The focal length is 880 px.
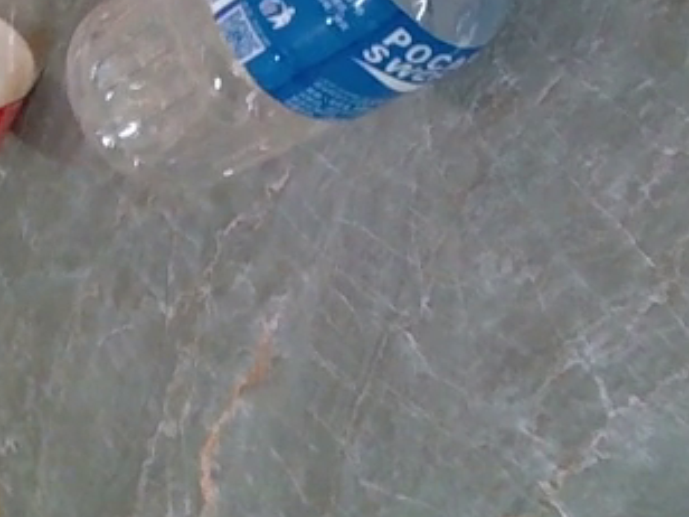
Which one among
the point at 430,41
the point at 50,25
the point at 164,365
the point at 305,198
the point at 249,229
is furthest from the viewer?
the point at 50,25

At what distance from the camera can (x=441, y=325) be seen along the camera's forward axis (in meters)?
0.253

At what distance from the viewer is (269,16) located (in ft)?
0.632

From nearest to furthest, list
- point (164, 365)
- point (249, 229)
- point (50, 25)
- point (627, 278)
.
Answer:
point (627, 278) → point (249, 229) → point (164, 365) → point (50, 25)

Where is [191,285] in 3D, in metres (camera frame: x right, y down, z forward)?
(-0.057, 0.009, 0.338)

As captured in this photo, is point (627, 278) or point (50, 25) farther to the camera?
point (50, 25)

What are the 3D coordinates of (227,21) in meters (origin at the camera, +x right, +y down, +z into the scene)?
(-0.027, -0.055, 0.201)

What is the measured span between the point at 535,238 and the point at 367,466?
100 mm

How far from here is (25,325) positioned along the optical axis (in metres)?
0.438

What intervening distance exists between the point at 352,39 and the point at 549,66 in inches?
2.25

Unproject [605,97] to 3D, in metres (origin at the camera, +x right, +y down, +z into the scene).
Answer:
(0.063, -0.039, 0.205)

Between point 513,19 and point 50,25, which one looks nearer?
point 513,19

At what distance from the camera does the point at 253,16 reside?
196 mm

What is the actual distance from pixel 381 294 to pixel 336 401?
4.3cm

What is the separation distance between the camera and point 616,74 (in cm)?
20.2

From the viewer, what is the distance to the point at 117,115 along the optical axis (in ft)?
0.807

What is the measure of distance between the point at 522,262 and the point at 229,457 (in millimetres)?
156

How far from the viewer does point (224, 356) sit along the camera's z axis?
329 millimetres

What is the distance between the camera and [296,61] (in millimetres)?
197

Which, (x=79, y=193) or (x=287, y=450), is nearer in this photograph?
(x=287, y=450)

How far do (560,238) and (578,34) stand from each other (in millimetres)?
52

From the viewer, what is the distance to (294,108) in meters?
0.215

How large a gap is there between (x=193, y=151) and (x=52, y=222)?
18.3 centimetres
